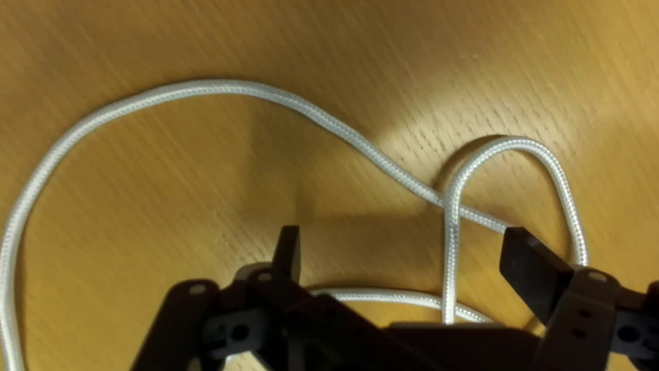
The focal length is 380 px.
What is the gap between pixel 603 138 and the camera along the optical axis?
0.577 ft

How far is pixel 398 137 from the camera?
173 millimetres

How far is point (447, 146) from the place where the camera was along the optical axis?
0.572 ft

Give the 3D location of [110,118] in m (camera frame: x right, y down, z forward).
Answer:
(-0.096, -0.030, 0.164)

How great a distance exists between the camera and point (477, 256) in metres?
0.185

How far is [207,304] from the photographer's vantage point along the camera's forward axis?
0.101 m

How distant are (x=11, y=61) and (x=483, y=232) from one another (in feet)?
0.731

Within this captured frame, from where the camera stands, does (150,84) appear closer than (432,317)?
Yes

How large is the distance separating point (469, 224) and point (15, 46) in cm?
21.5

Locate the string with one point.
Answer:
(216, 86)

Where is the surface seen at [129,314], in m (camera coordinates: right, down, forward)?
(-0.098, 0.062, 0.184)

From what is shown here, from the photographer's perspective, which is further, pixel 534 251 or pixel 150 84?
pixel 150 84

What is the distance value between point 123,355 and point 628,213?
25.7cm

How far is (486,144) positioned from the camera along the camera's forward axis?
168 millimetres

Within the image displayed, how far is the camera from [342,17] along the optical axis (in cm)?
16.2

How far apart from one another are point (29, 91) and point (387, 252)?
0.174 metres

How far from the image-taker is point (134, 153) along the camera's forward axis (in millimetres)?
169

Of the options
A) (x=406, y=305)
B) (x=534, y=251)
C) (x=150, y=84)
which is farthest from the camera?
(x=406, y=305)
